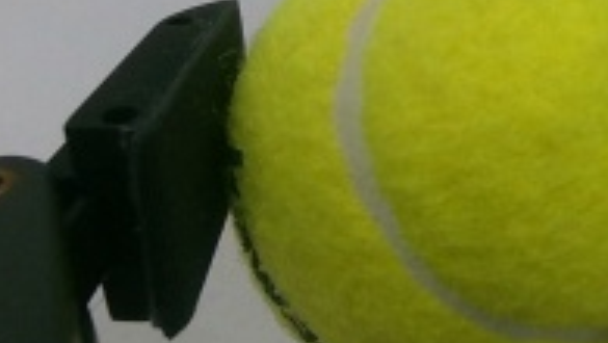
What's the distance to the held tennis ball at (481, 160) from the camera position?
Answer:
2.7 in
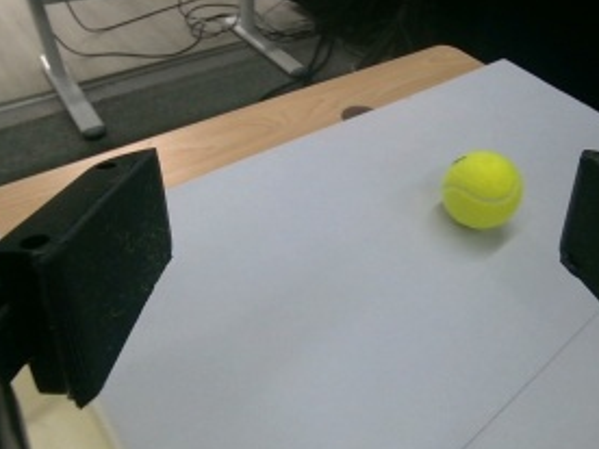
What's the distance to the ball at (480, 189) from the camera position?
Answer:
14.2 in
